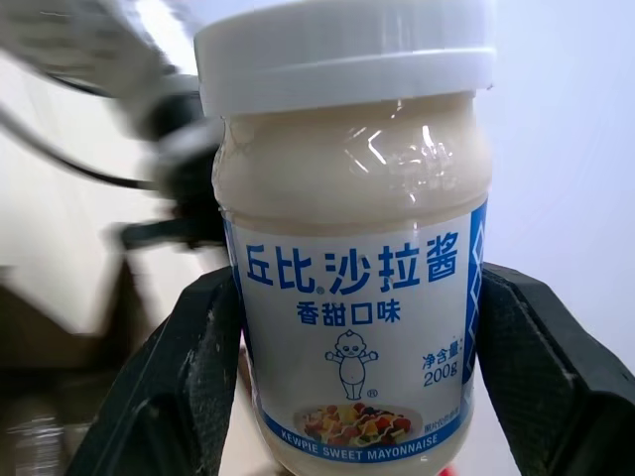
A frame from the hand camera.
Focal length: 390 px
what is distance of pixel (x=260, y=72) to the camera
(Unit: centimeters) About 6.0 cm
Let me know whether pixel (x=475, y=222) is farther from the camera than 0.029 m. Yes
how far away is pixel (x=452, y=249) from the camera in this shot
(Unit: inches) About 2.7 in
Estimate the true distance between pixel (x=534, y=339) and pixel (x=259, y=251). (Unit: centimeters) About 5.0 cm
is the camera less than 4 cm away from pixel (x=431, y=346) No
